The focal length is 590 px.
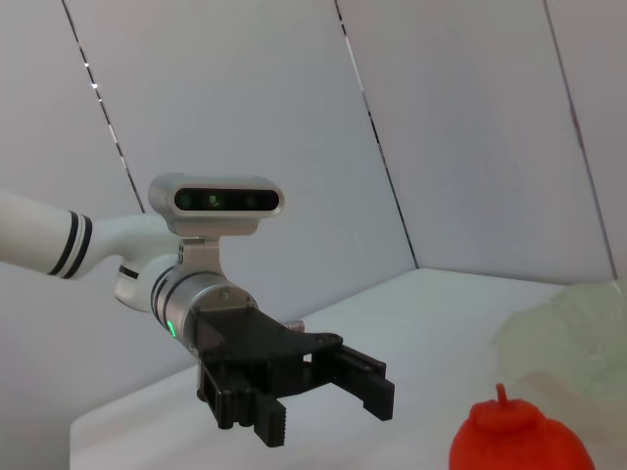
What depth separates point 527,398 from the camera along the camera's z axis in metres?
0.427

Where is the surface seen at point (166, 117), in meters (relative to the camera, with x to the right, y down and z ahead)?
(-0.228, -0.176, 0.884)

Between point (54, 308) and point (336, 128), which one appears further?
point (336, 128)

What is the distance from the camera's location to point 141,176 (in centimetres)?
87.5

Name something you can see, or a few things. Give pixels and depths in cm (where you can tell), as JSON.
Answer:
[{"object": "pale-green fruit plate", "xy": [578, 334], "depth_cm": 51.8}, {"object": "orange", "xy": [519, 444]}]

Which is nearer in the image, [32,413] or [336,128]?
[32,413]

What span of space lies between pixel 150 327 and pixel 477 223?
0.507 m

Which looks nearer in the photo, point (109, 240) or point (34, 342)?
point (109, 240)

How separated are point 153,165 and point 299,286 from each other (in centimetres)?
29.8

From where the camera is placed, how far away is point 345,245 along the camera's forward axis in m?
1.004

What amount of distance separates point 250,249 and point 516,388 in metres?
0.574

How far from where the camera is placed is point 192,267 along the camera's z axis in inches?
18.12

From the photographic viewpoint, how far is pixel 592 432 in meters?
0.410

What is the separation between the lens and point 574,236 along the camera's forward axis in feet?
2.333

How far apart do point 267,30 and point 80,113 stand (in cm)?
30.9

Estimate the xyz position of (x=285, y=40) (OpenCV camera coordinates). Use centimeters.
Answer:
(-5.5, -31.1, 94.6)

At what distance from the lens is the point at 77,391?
853 millimetres

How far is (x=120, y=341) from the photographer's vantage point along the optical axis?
0.874 meters
